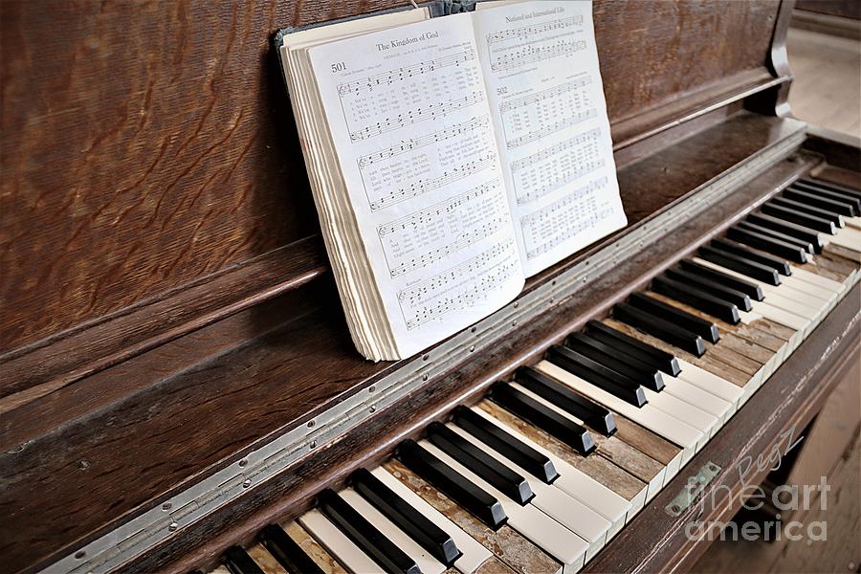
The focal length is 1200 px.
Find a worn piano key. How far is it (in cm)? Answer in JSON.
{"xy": [604, 467], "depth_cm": 78.9}
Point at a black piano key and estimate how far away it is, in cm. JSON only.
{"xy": [406, 517], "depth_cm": 73.6}
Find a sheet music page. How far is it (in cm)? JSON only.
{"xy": [421, 174], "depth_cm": 76.6}
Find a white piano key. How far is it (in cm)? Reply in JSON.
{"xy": [631, 412], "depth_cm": 83.6}
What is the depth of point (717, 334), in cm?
92.7
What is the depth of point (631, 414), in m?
0.834
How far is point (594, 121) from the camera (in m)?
0.918
